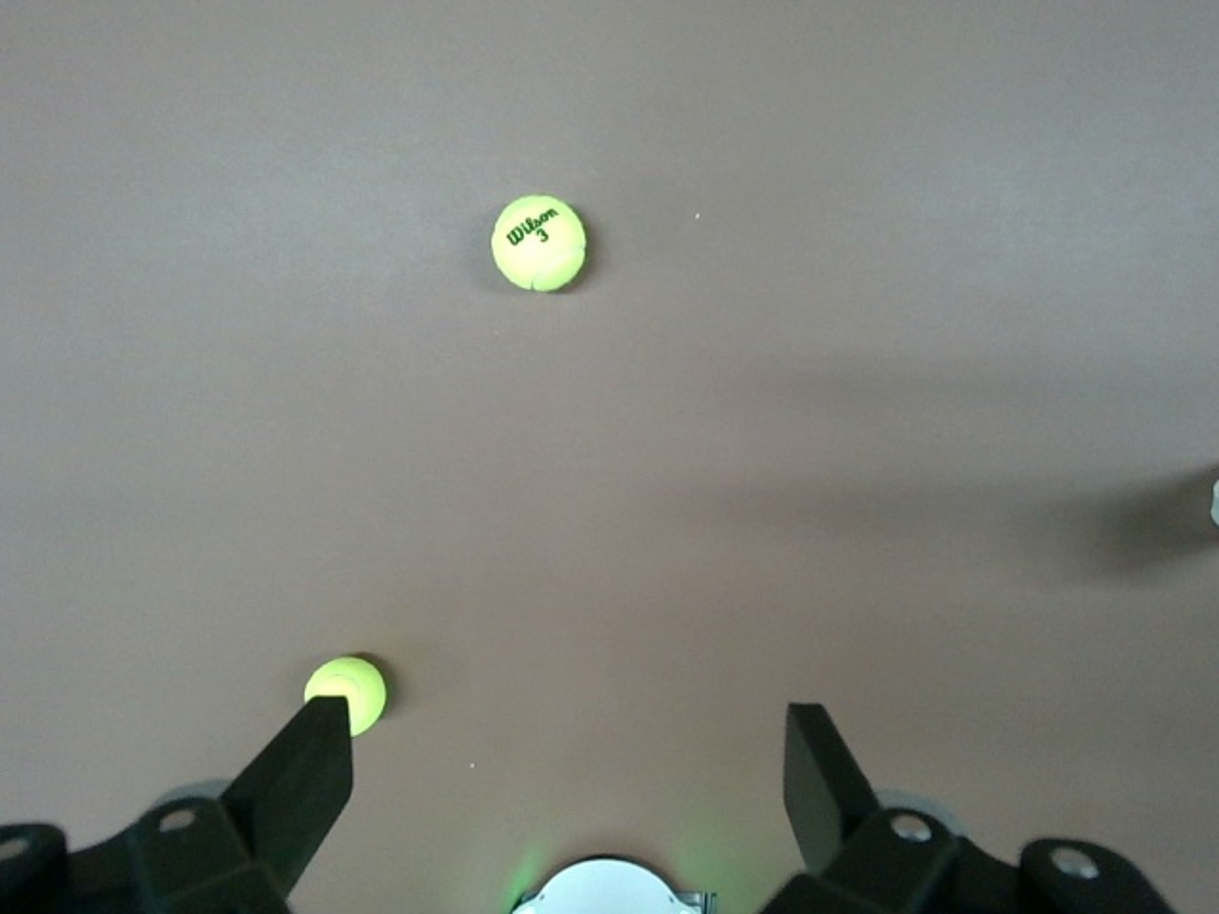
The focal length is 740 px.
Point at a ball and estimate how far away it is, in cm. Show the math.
Location: (539, 242)
Endpoints: (492, 243), (585, 243)
Apparent size = 585 - 492 = 93 px
Actual size ≈ 6.8 cm
Depth = focal length × actual size / apparent size = 740 × 6.8 / 93 = 54.1 cm
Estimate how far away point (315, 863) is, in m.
0.724
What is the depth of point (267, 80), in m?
0.558
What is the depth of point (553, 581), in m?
0.648
